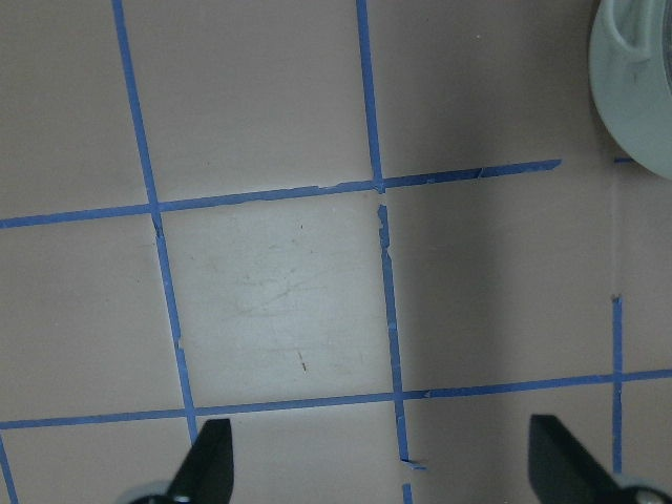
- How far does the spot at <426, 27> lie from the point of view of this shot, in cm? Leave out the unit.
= 46.9
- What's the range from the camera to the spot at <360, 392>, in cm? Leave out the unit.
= 54.7
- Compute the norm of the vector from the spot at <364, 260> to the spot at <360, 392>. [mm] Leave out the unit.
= 151
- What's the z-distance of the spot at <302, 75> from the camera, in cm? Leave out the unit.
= 48.2
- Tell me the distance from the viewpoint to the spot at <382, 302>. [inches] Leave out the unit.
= 20.7
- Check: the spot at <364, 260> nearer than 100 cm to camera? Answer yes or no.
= Yes
